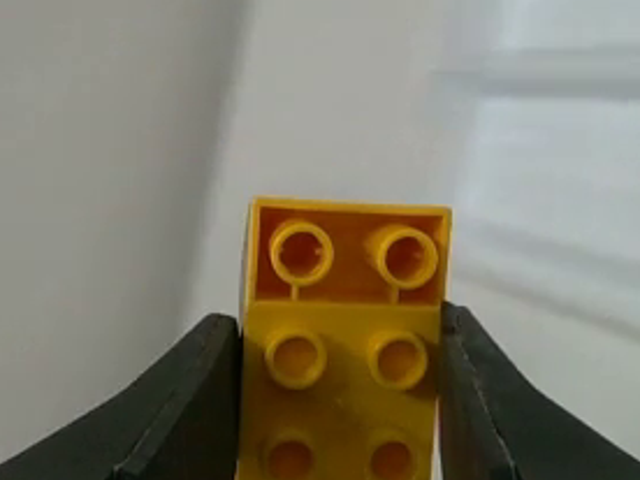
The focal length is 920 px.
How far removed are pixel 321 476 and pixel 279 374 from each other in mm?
18

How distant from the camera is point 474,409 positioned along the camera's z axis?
0.329ft

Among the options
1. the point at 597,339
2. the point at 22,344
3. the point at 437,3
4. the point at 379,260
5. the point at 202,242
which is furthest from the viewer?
the point at 22,344

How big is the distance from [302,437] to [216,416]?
0.067 feet

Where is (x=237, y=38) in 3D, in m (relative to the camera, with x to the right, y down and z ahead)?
(-0.065, -0.161, 0.732)

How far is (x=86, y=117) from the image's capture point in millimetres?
789

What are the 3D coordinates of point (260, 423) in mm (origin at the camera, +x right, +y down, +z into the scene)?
(-9, 27, 139)

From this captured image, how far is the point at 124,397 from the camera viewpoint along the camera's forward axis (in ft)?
0.353

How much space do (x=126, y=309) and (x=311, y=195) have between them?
0.325 meters

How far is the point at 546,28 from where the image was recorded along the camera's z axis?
0.364 metres

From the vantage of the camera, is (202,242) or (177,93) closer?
(202,242)

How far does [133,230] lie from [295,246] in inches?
27.21

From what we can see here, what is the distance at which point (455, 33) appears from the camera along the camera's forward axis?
0.432 m

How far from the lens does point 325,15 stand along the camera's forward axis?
1.902 feet

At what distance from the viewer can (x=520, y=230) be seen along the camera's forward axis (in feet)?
1.185

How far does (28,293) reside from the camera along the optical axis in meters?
0.777

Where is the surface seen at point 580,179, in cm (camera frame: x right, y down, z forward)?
(9.7, -2.2, 33.4)

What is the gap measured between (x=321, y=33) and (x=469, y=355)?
19.15 inches

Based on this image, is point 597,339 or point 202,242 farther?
point 202,242

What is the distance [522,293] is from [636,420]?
0.077m

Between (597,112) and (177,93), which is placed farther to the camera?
(177,93)

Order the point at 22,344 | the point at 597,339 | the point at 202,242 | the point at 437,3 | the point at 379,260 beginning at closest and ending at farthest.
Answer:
the point at 379,260 → the point at 597,339 → the point at 437,3 → the point at 202,242 → the point at 22,344

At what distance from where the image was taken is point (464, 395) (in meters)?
0.106
